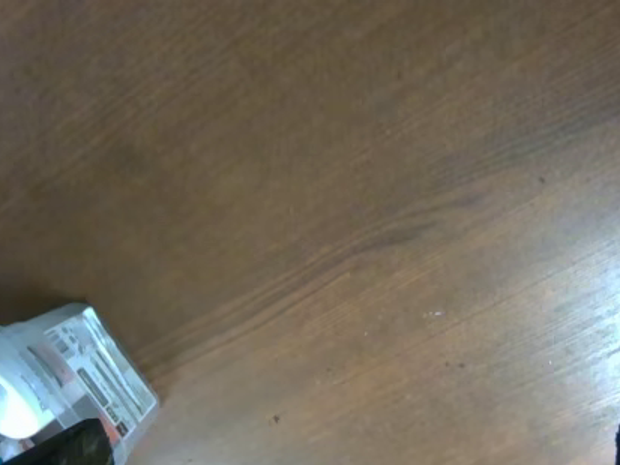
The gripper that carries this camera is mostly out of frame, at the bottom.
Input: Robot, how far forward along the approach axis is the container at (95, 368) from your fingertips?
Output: 0.215 metres
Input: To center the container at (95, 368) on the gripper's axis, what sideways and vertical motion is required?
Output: left by 0.182 metres; down by 0.140 metres
